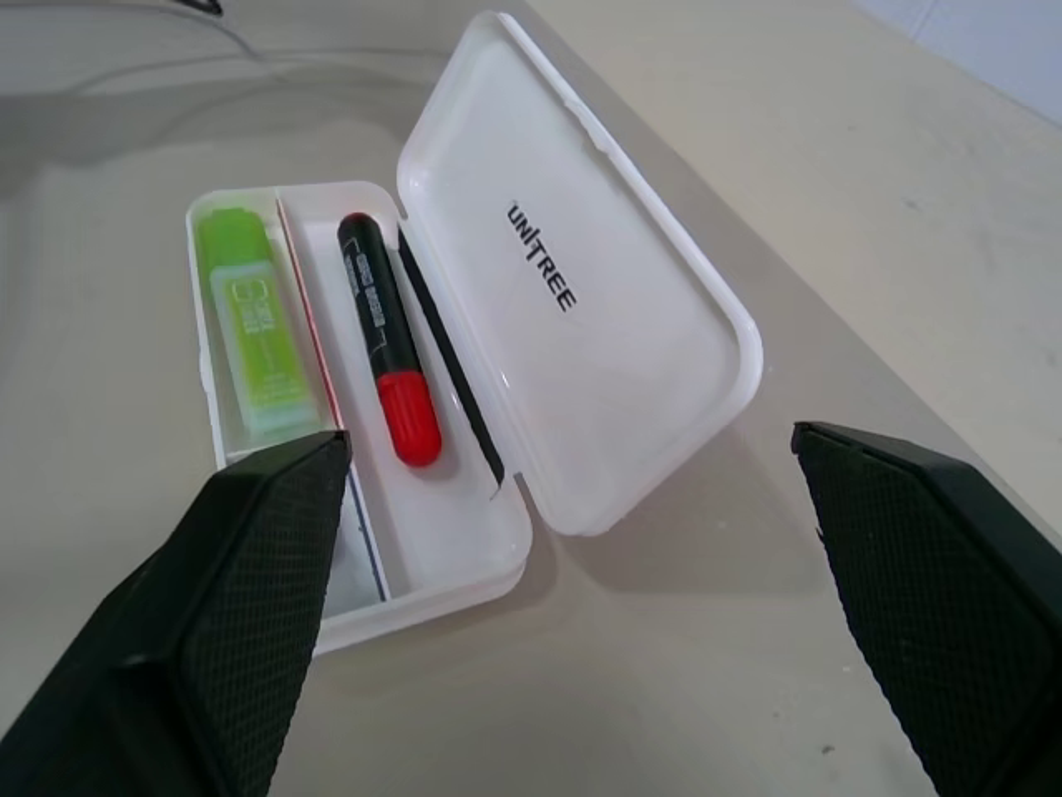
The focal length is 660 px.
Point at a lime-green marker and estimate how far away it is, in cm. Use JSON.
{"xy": [274, 394], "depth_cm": 21.9}
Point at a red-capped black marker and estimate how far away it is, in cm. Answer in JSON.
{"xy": [404, 394], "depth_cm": 22.7}
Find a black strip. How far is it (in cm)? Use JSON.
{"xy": [410, 266], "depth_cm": 28.0}
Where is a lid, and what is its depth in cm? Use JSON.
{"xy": [609, 349], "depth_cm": 18.1}
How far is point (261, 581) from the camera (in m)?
0.068
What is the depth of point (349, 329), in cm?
27.1
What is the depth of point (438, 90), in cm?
26.5
